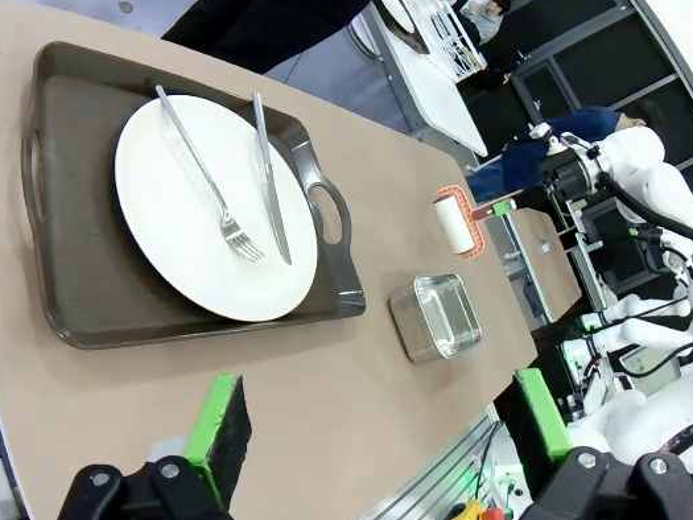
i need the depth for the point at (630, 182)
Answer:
72.1 centimetres
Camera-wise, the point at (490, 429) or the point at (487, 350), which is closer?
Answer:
the point at (487, 350)
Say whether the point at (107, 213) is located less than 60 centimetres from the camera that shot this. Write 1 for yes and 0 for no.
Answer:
1
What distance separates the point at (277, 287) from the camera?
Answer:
49.0 centimetres
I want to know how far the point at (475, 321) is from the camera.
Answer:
78.3 centimetres
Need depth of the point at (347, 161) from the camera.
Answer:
76.5 centimetres
